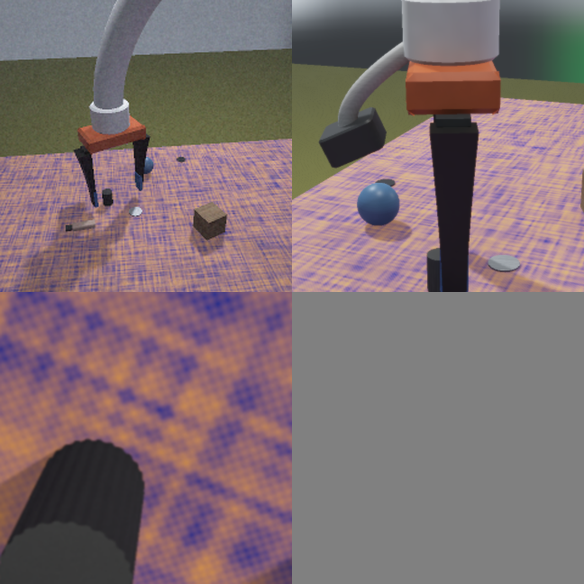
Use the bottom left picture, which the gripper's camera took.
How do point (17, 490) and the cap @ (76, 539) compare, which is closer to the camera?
The cap @ (76, 539)
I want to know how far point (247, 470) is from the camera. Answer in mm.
Approximately 114 millimetres
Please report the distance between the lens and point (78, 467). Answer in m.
Approximately 0.10 metres
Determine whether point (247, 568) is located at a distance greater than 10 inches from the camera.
No
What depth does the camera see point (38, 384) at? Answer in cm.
Approximately 11 centimetres
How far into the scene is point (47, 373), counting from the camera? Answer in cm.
Approximately 11 centimetres
